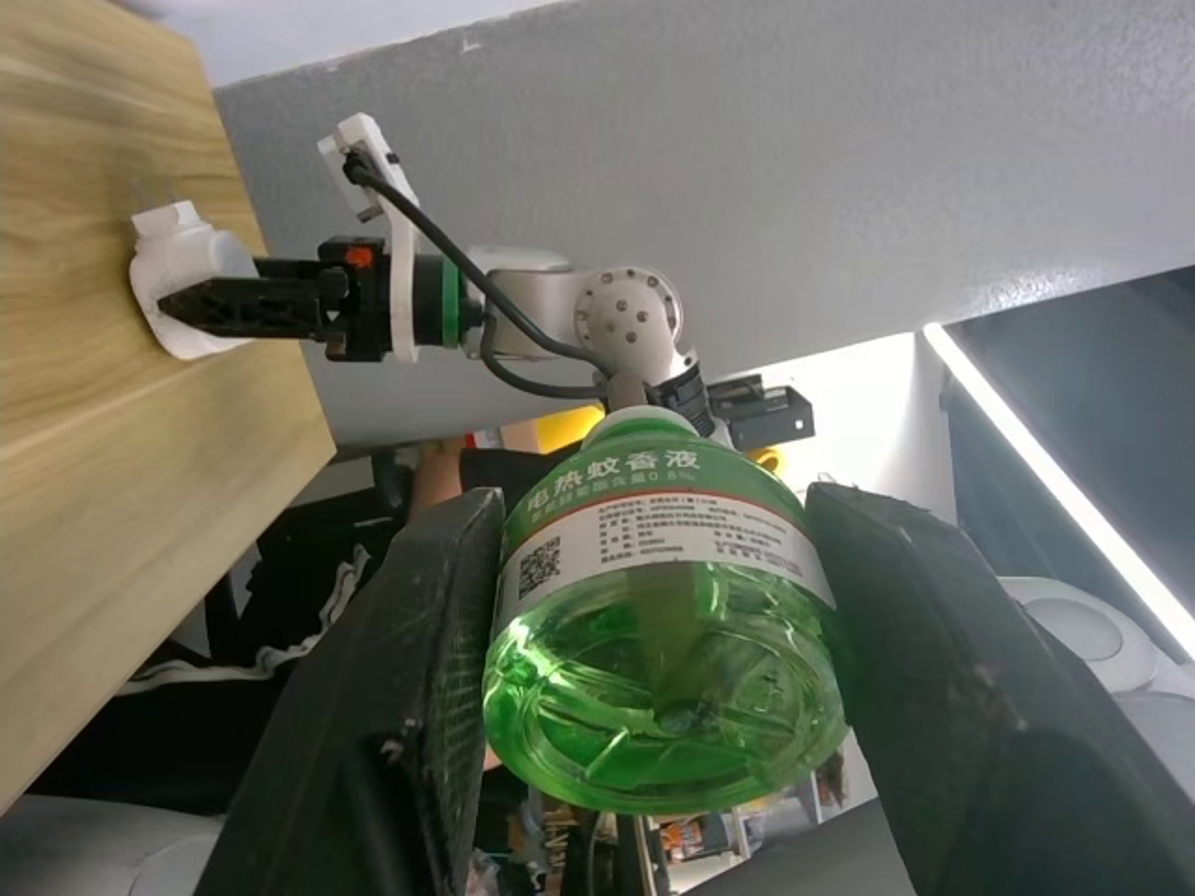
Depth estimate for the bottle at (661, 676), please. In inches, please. ~3.1 in
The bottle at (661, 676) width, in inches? ~1.4 in
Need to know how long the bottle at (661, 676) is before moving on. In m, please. ~0.060 m
